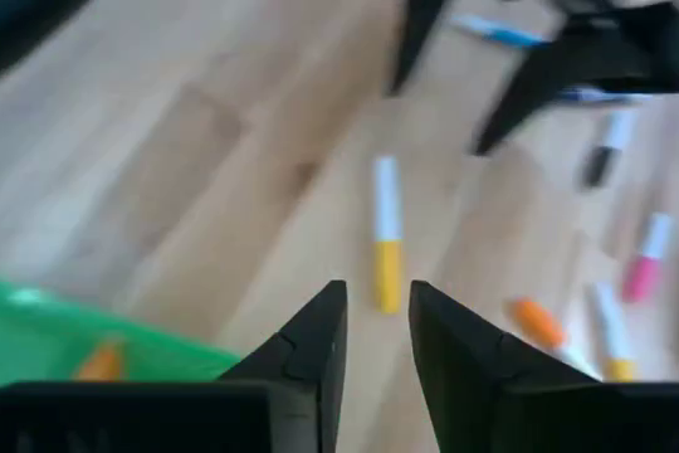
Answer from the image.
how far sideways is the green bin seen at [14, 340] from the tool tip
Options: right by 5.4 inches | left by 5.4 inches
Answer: left by 5.4 inches
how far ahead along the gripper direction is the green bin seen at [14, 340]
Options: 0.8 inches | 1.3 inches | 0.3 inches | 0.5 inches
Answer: 1.3 inches
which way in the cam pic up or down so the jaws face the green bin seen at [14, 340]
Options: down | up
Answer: down
